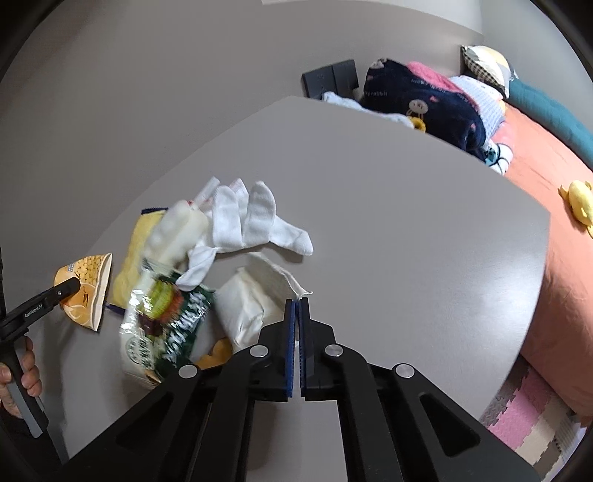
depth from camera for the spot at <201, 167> 0.307 m
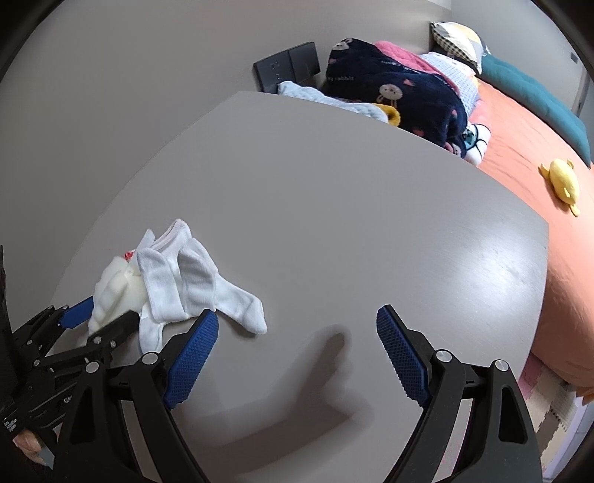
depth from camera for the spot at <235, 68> 0.286 m
